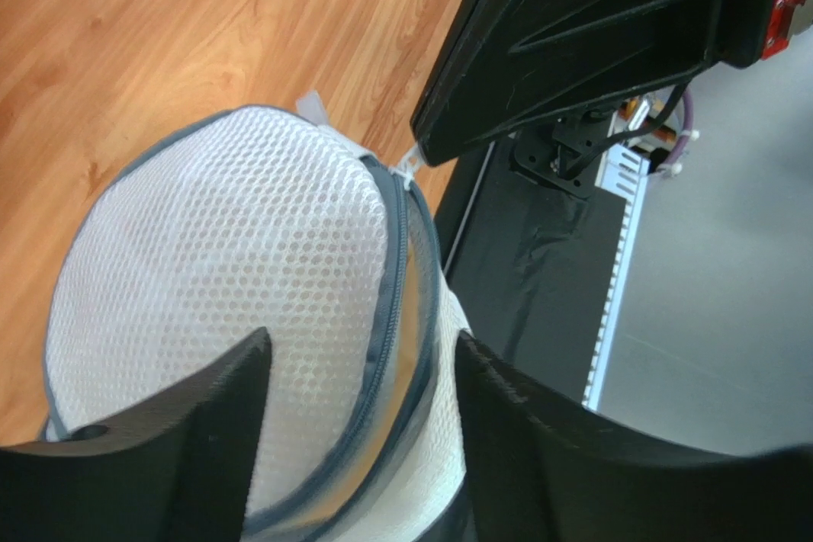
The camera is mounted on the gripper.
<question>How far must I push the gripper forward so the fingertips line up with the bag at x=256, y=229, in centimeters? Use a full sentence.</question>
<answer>To be level with the bag at x=256, y=229, the gripper must still advance 3.1 centimeters.</answer>
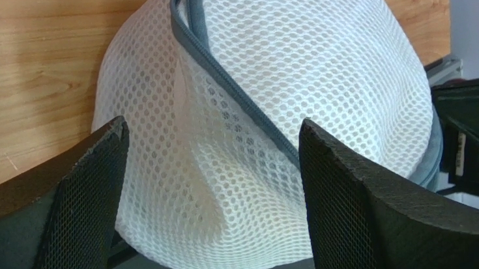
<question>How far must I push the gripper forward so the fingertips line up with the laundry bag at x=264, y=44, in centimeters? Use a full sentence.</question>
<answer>To be level with the laundry bag at x=264, y=44, the gripper must still advance 4.4 centimeters.</answer>
